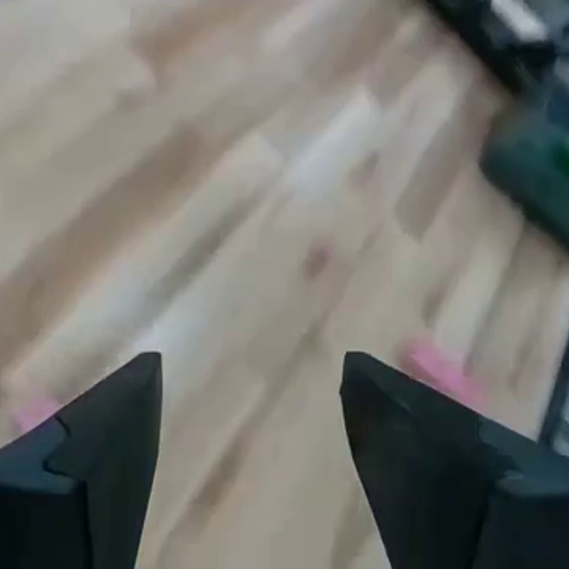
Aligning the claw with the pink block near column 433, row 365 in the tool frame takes 16.8 cm right and 14.3 cm down.
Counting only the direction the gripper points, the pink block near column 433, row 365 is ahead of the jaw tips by 26.9 cm.
